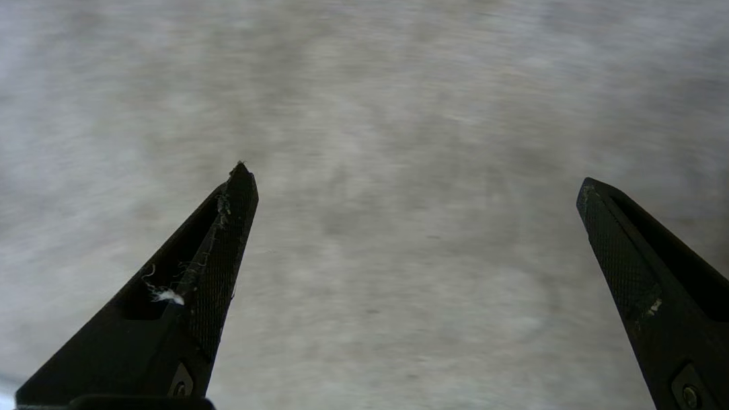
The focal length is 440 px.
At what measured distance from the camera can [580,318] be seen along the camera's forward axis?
0.291 m

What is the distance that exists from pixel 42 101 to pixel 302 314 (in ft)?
0.922

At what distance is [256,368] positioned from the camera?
414mm

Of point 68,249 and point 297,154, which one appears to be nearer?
point 297,154

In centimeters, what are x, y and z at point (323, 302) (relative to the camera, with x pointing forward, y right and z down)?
(35.9, -3.4, 8.1)

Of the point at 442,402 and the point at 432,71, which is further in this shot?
the point at 442,402

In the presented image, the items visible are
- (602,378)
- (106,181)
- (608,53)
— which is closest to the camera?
(608,53)

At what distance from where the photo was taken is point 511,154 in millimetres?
267

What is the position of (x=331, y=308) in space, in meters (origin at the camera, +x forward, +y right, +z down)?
(0.358, -0.028, 0.085)

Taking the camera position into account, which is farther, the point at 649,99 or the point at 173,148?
the point at 173,148

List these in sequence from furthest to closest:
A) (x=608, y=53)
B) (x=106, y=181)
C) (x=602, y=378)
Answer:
(x=106, y=181) > (x=602, y=378) > (x=608, y=53)

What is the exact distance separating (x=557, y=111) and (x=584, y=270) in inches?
4.17

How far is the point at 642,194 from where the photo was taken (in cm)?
24.9

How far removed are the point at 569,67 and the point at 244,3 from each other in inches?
7.98

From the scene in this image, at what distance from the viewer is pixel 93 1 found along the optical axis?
1.052ft

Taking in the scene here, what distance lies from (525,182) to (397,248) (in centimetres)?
10.1

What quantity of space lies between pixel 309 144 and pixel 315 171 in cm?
2.0

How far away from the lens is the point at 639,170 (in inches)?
9.65

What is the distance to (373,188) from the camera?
1.008ft

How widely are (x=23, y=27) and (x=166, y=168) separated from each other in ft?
0.497

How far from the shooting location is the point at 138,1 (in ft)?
1.015

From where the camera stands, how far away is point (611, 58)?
22.5cm

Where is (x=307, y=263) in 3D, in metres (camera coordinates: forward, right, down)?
(0.350, -0.046, 0.047)
